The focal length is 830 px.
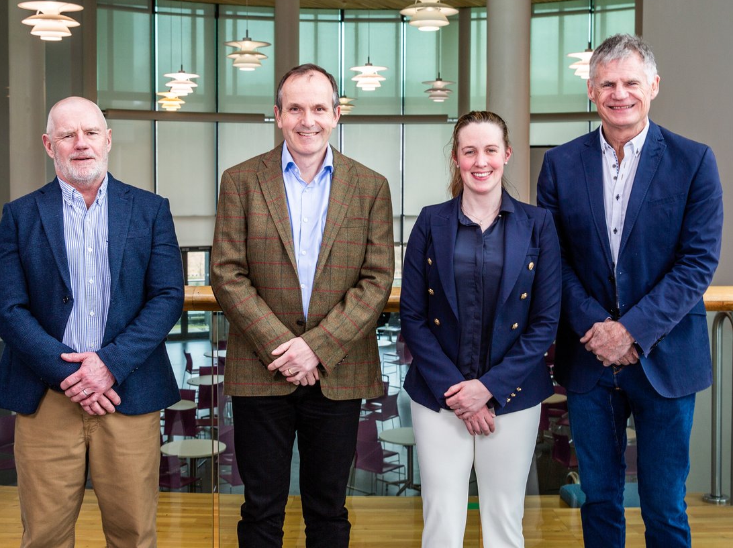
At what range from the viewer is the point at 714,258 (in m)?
2.71

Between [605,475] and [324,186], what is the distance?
137 cm

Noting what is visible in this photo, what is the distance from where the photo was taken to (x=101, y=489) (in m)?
2.75

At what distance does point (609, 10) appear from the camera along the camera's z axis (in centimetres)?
1915

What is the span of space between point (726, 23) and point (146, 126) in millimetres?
15345

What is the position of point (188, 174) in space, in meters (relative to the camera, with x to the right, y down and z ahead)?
(-4.21, -2.35, 19.57)

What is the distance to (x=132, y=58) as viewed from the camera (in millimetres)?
18954

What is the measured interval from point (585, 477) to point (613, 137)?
117 centimetres

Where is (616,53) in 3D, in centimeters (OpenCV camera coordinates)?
(82, -72, 272)

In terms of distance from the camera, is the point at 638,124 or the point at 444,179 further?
the point at 444,179

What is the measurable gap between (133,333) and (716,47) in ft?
17.1

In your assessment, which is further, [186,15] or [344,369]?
[186,15]

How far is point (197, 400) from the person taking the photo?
11.0 feet

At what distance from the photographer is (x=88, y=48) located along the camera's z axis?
1804 cm

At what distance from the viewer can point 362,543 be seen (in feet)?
11.4

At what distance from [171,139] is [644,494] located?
17938mm

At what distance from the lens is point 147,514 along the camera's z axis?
278 cm

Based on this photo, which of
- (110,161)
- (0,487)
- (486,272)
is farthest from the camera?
(110,161)

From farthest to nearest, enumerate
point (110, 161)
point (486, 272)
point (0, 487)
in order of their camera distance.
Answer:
point (110, 161) > point (0, 487) > point (486, 272)

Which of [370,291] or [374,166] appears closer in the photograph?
[370,291]

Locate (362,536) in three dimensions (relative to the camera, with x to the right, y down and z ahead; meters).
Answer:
(-0.02, 1.10, 3.47)

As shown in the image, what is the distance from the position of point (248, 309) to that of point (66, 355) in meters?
0.59

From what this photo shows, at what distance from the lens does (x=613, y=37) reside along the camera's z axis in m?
2.77
